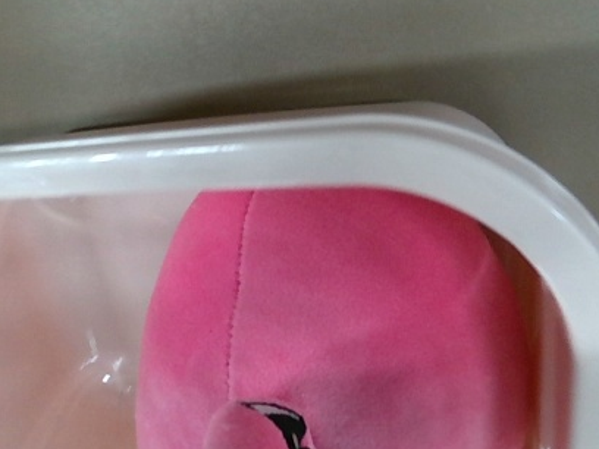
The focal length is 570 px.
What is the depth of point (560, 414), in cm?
14.0
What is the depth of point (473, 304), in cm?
18.6
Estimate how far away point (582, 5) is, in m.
0.206
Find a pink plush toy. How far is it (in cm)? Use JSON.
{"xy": [357, 311], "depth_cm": 16.9}
